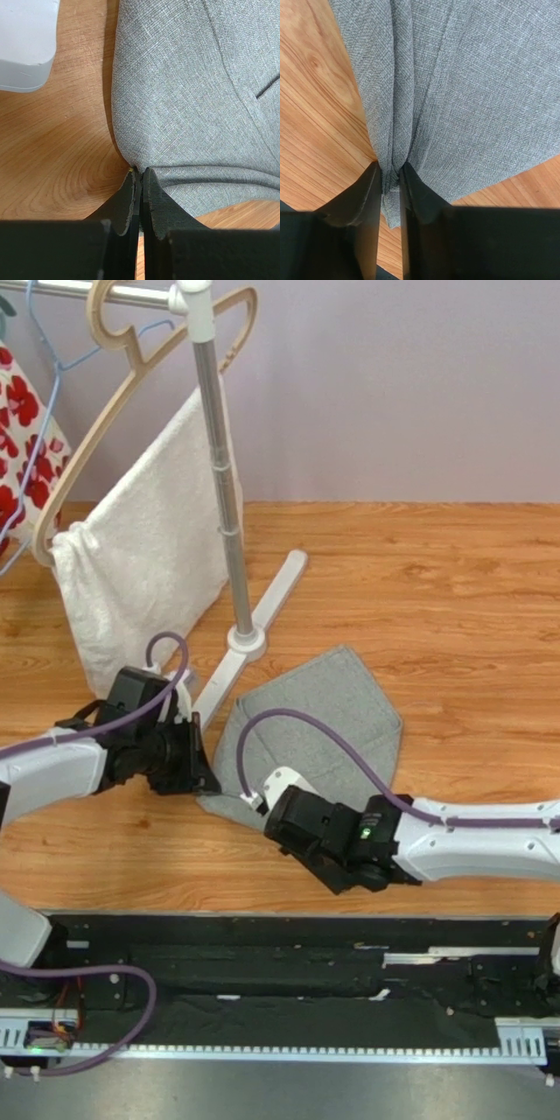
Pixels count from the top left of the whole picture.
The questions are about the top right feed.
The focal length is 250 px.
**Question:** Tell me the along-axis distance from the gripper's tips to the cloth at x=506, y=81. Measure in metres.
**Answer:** It's 0.03 metres.

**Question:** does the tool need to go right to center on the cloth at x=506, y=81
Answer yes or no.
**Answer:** Yes

